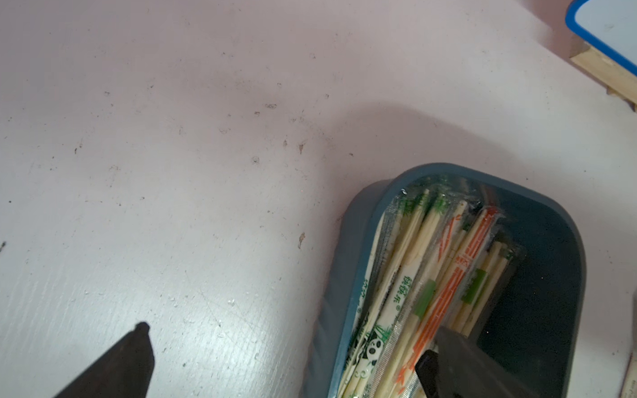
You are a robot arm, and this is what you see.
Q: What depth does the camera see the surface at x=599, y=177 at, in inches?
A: 12.4 inches.
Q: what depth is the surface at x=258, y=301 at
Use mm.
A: 214 millimeters.
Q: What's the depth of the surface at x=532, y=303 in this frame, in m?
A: 0.248 meters.
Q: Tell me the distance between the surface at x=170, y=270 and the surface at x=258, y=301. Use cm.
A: 6.3 centimeters.
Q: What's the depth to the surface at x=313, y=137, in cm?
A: 21.9 centimeters.
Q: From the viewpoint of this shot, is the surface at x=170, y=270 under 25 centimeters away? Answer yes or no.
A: Yes.
